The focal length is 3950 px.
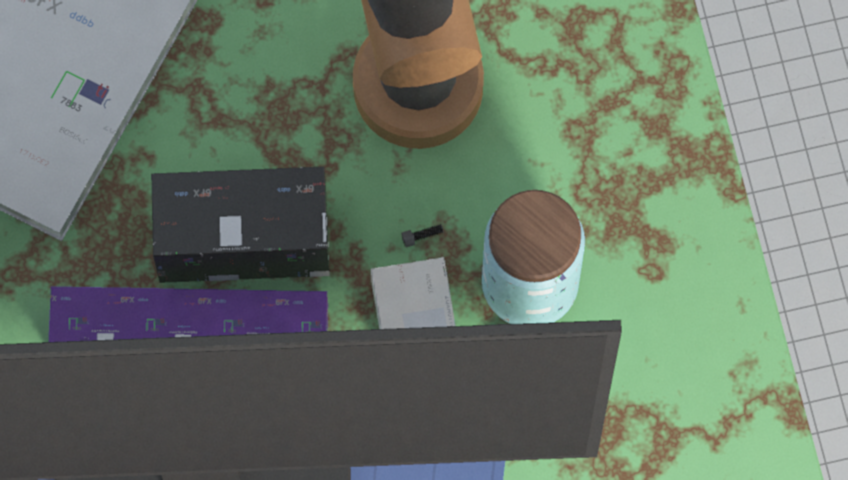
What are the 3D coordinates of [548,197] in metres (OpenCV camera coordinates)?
(0.090, -0.031, 2.859)

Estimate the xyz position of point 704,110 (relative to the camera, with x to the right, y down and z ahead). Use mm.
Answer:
(215, -99, 3020)

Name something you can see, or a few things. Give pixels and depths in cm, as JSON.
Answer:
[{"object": "box", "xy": [181, 312], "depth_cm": 293.4}, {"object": "bolt", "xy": [419, 234], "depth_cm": 298.3}]

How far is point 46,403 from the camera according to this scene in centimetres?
261.4

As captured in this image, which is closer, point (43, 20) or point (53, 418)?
point (53, 418)

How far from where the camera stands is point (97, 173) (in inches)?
118.26

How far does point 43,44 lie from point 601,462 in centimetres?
53.1

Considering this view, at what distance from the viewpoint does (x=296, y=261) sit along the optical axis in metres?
2.94

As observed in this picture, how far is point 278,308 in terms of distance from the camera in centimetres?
293.5

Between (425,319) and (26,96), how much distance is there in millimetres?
351

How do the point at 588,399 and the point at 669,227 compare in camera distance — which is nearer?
the point at 588,399

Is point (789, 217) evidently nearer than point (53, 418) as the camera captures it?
No

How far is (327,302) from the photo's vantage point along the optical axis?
116.19 inches

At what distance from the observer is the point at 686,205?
3.00 m

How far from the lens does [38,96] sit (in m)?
3.00

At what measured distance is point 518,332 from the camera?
8.189 ft

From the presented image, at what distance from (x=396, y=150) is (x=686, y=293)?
0.25 m

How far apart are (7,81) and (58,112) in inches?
1.83
